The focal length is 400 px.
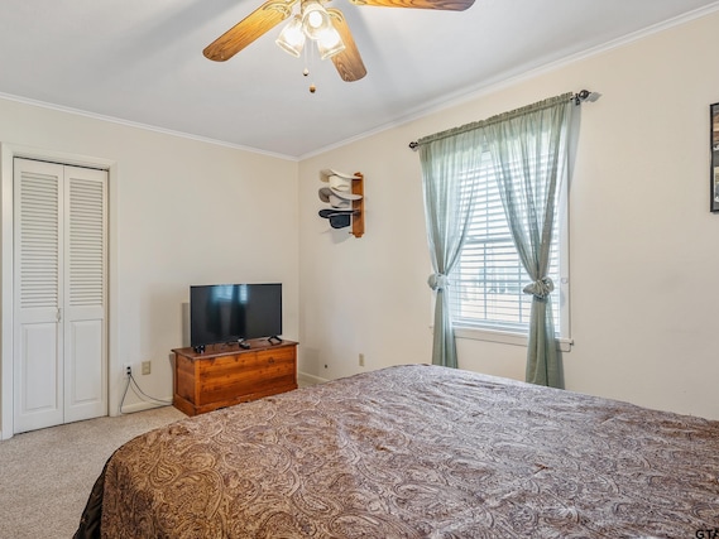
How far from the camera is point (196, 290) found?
346cm

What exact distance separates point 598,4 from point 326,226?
2884mm

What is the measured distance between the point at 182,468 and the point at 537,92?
2.93 meters

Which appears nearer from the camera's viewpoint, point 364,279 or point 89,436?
point 89,436

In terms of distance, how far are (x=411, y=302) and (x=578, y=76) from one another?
6.50ft

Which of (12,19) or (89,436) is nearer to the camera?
(12,19)

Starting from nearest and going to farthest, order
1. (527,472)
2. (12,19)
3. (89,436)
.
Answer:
(527,472) → (12,19) → (89,436)

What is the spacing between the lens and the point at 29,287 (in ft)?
10.0

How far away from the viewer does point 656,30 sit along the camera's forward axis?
7.51ft

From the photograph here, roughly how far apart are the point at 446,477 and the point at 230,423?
78 centimetres

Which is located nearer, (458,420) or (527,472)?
(527,472)

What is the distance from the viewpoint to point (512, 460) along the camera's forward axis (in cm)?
119

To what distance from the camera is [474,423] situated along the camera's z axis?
149 cm

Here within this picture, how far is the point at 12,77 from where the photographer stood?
8.65 feet

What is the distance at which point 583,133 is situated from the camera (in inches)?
101

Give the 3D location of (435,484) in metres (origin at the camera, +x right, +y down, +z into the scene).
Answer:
(0.19, 0.55, 1.04)

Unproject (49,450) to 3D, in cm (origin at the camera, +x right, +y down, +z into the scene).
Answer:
(-217, 126, 273)

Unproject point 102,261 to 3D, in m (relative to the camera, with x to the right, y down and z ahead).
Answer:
(-2.23, -0.07, 3.41)

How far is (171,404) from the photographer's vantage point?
3.72 metres

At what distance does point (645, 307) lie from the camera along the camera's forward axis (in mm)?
2332

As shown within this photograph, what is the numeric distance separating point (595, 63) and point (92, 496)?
10.8ft

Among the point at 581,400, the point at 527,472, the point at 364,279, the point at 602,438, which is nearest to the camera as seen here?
the point at 527,472

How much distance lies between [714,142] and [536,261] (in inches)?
40.7
